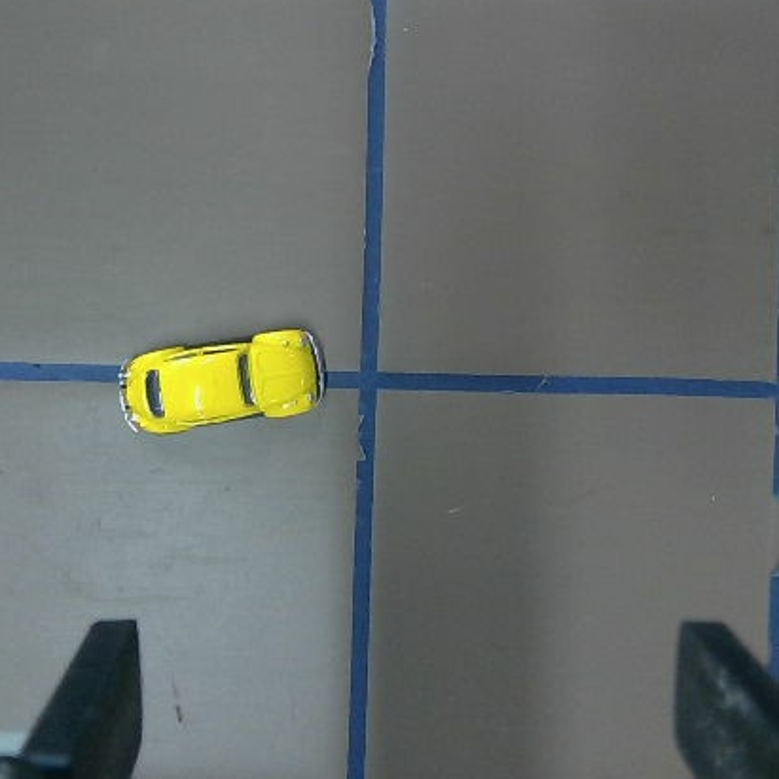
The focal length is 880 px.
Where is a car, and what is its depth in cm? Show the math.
Position in the image: (179, 389)
Edges: (122, 396), (323, 368)
Size in the image = sqrt((323 - 122)**2 + (396 - 368)**2) = 203 px
Real size ~ 11.2 cm
Depth = focal length * real size / size in the image = 880 * 11.2 / 203 = 48.6 cm
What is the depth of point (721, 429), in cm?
50.7
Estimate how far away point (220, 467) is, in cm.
50.4
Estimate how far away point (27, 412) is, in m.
0.502
